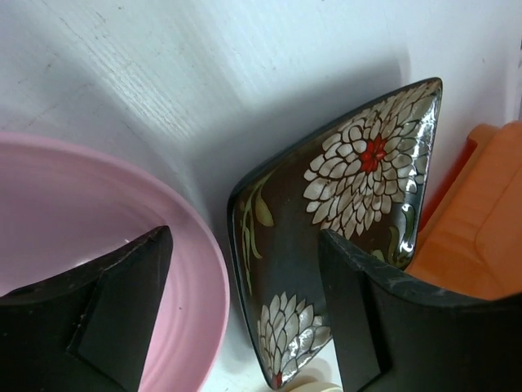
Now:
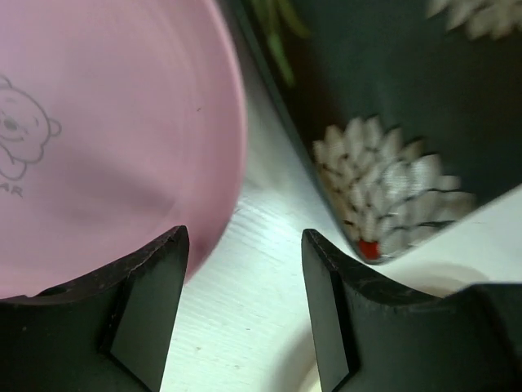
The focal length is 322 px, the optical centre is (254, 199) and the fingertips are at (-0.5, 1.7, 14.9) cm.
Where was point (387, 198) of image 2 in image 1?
[286, 339]
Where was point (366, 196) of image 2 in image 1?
[276, 342]
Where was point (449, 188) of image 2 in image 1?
[316, 324]
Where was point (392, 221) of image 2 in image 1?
[288, 354]
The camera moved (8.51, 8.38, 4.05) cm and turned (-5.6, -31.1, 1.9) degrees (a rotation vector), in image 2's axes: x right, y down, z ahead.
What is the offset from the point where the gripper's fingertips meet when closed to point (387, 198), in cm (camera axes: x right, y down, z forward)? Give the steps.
In image 1: (286, 339)
Lens distortion: small
Corrected for the turn = (286, 339) rotated by (5.6, 31.1, -1.9) degrees = (494, 326)
Disparity in y = 326 - 198 = 128 px
Pixels from centre = 326 - 199 = 127 px
Depth = (focal length * move down - pixels from centre * move ahead) / disparity = (322 * 8.38 - 127 * 4.05) / 128 = (2698.36 - 514.35) / 128 = 2184.01 / 128 = 17.1 cm
Right of the camera = (x - centre x) * depth / focal length = (387 - 254) * 17.1 / 322 = 7.1 cm
Down from the camera = (y - centre y) * depth / focal length = (198 - 199) * 17.1 / 322 = -0.1 cm
Offset = (right, down, depth) - fingertips = (7.1, -0.1, 17.1) - (-0.5, 1.7, 14.9) = (7.6, -1.8, 2.2) cm
Between the fingers? no
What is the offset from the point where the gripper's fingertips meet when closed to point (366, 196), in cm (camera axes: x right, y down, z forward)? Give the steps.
In image 1: (276, 342)
Lens distortion: small
Corrected for the turn = (276, 342) rotated by (5.6, 31.1, -1.9) degrees = (480, 327)
Disparity in y = 327 - 196 = 131 px
Pixels from centre = 327 - 199 = 128 px
Depth = (focal length * move down - pixels from centre * move ahead) / disparity = (322 * 8.38 - 128 * 4.05) / 131 = (2698.36 - 518.4) / 131 = 2179.96 / 131 = 16.6 cm
Right of the camera = (x - centre x) * depth / focal length = (366 - 254) * 16.6 / 322 = 5.8 cm
Down from the camera = (y - centre y) * depth / focal length = (196 - 199) * 16.6 / 322 = -0.2 cm
Offset = (right, down, depth) - fingertips = (5.8, -0.2, 16.6) - (-0.5, 1.7, 14.9) = (6.3, -1.9, 1.7) cm
Between the fingers? no
